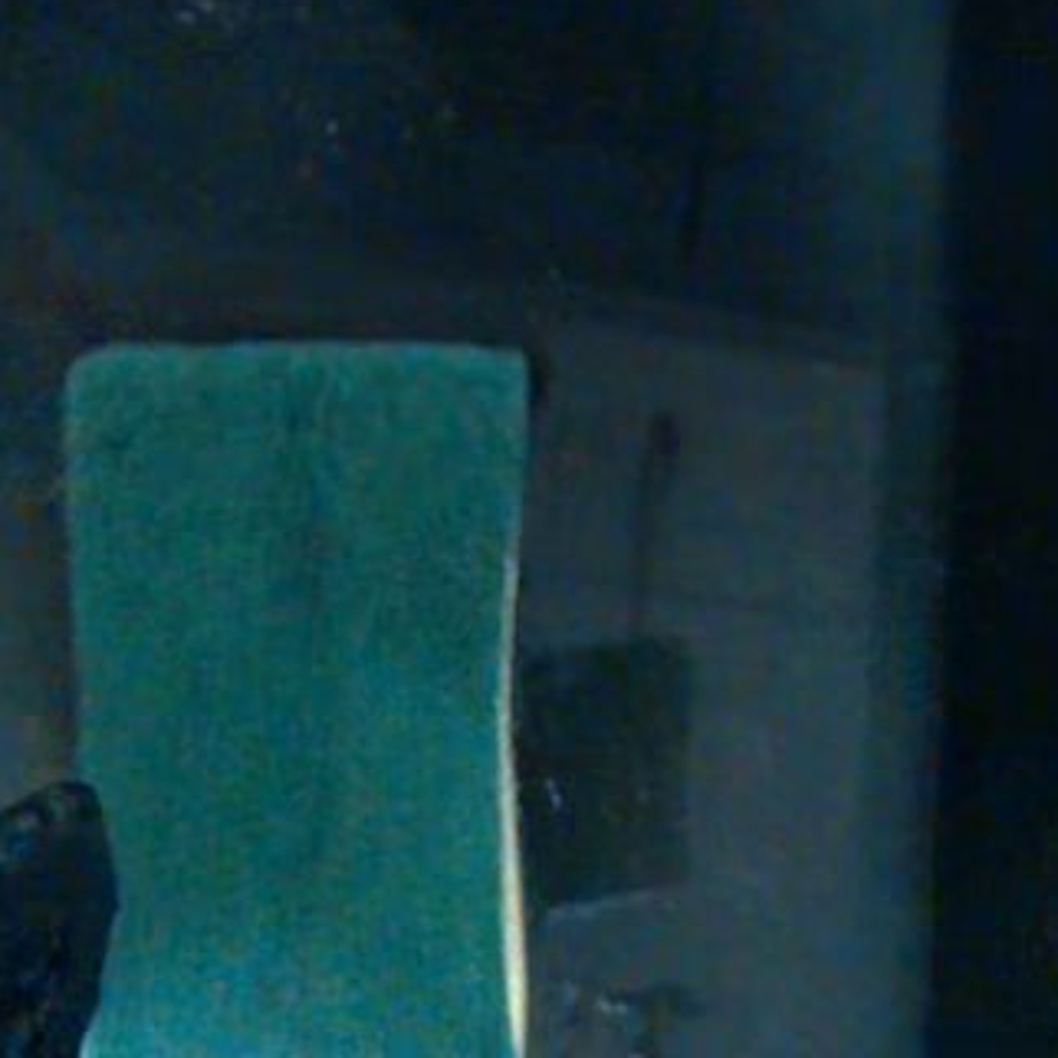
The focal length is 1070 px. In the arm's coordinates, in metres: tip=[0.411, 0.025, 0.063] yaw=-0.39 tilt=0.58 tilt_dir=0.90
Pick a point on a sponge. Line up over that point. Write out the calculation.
Sponge: pixel (297, 694)
Going straight down, the gripper lands at: (515, 765)
Offset right in the picture ≈ -0.027 m
Offset up in the picture ≈ 0.010 m
Picture right, in the arm's axes = (cos(yaw), sin(yaw)) = (cos(-0.39), sin(-0.39)) = (0.925, -0.380)
Picture up, in the arm's axes = (-sin(yaw), cos(yaw)) = (0.380, 0.925)
Move = offset right × picture right + offset up × picture up = -0.027 × (0.925, -0.380) + 0.010 × (0.380, 0.925) = (-0.021, 0.020) m
Target = tip + move = (0.411, 0.025) + (-0.021, 0.020) = (0.390, 0.045) m
Length of the move = √((-0.021)² + 0.020²) = 0.029 m
Lined up to begin with (within 0.02 m)? 0.029 ≥ 0.02, so no
